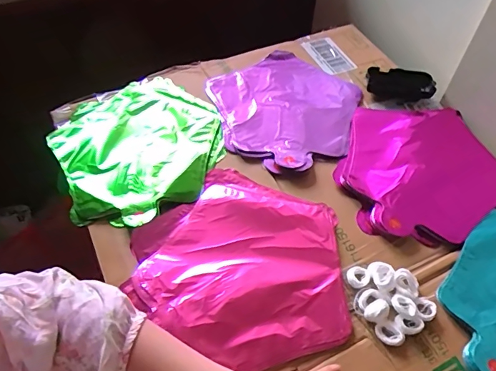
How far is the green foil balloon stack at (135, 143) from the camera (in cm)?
59.3
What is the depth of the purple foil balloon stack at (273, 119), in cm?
64.9
